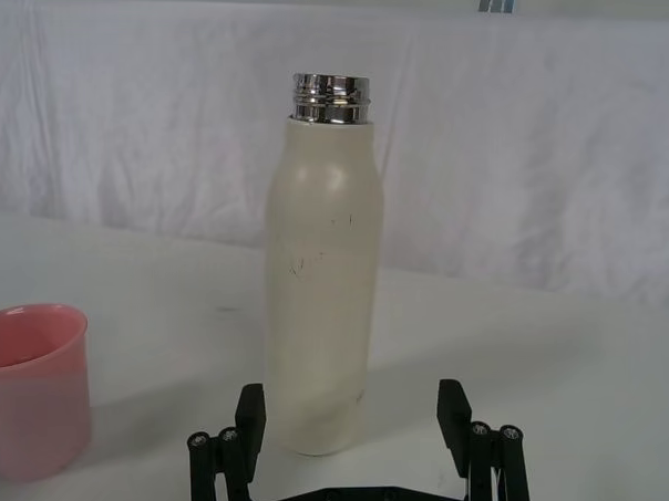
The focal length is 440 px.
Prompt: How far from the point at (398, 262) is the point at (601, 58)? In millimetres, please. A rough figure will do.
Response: About 345 millimeters.

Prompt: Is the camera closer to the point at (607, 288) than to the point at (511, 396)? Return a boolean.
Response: False

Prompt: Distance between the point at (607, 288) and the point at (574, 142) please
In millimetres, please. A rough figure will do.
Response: About 204 millimeters.

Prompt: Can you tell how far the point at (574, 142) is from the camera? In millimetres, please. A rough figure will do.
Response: About 528 millimeters.

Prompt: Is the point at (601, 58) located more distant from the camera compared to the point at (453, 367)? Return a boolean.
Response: True

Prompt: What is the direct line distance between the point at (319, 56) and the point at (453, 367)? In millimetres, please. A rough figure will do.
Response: About 408 millimeters.

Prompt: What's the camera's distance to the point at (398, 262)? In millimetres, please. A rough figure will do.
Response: About 626 millimeters.

